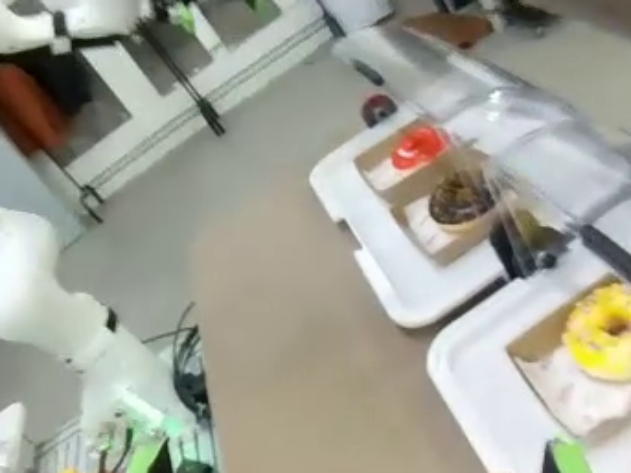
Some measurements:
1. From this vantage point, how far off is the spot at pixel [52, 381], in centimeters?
285.5 cm
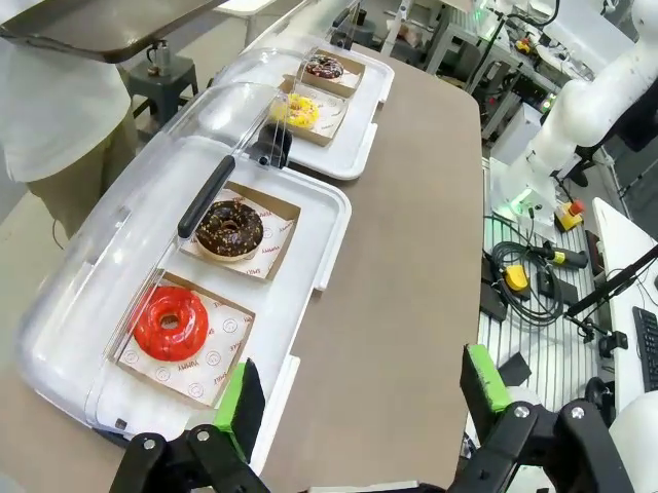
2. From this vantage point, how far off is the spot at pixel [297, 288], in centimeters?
49.9 cm
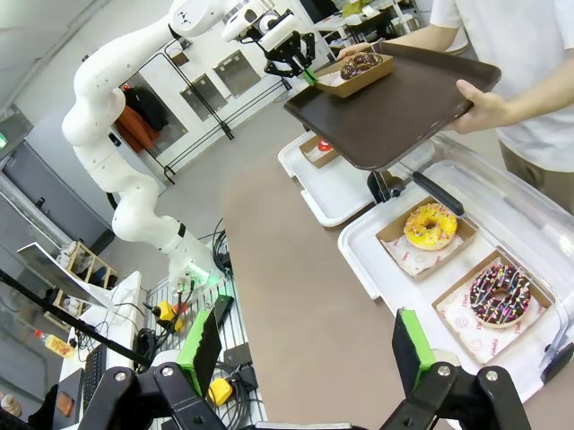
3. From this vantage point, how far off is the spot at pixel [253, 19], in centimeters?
48.9 cm
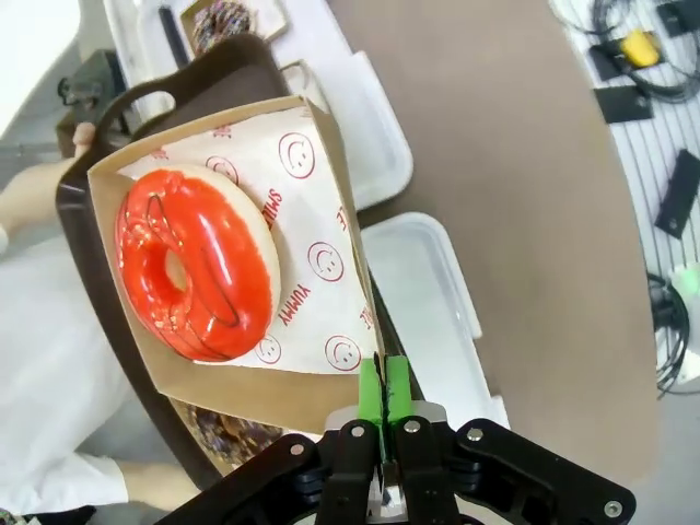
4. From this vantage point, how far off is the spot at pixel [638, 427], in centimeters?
48.7 cm
